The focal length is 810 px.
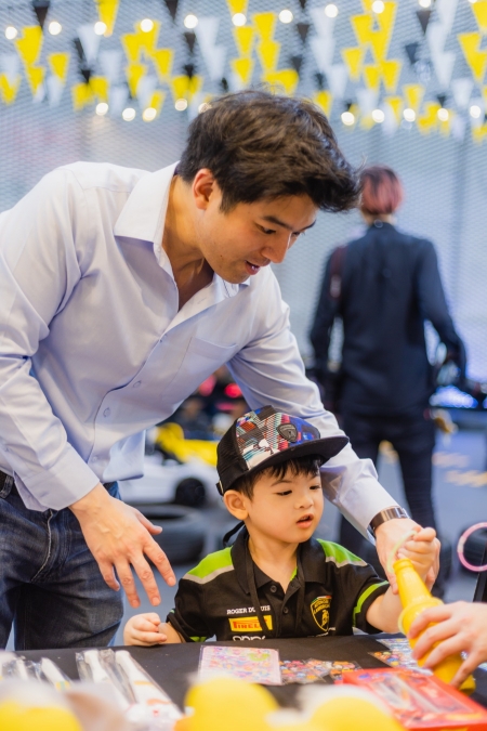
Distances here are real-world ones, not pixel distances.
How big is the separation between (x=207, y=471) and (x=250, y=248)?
4.12 metres

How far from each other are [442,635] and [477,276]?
29.2ft

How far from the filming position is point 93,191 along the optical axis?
156 centimetres

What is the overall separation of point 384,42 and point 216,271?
4357mm

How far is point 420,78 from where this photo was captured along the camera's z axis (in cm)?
852

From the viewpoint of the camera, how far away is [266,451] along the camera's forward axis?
170 cm

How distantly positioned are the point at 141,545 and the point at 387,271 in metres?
2.43

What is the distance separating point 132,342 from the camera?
1.65m

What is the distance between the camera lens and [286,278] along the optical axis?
9391 mm

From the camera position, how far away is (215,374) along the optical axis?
23.3ft

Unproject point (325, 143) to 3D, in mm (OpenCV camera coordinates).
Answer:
(149, -403, 1465)

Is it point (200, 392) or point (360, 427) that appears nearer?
point (360, 427)

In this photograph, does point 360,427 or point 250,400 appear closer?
point 250,400

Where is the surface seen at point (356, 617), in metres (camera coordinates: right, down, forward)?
(0.23, 0.52, 1.65)

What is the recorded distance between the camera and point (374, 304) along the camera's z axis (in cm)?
357

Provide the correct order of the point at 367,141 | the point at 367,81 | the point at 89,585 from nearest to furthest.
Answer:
the point at 89,585, the point at 367,81, the point at 367,141

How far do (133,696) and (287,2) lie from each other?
7900mm

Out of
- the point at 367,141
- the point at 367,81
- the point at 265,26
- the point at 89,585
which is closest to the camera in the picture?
the point at 89,585

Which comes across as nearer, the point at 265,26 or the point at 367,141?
the point at 265,26

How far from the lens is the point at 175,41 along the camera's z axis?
839cm

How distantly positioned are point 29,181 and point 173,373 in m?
7.36

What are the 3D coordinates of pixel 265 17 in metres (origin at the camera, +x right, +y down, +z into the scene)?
(0.15, -2.29, 5.32)

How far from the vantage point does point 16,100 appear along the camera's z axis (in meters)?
8.47
